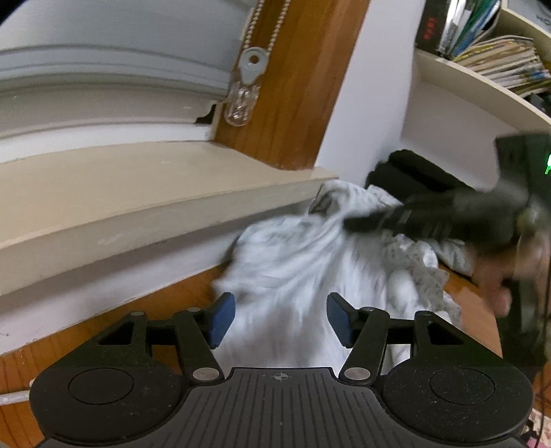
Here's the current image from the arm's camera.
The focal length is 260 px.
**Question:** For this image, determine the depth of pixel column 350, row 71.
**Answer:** Approx. 31.4 centimetres

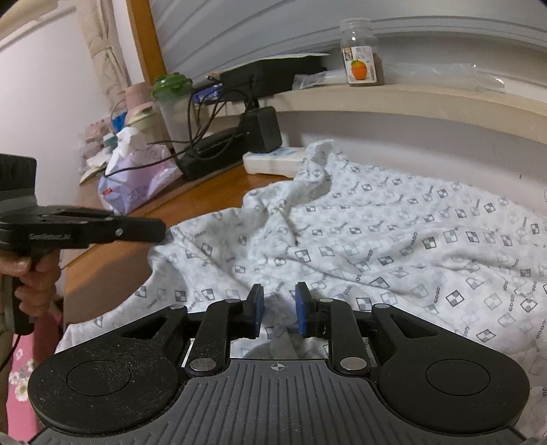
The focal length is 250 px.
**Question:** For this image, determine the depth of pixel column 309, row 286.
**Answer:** Approx. 16.6 centimetres

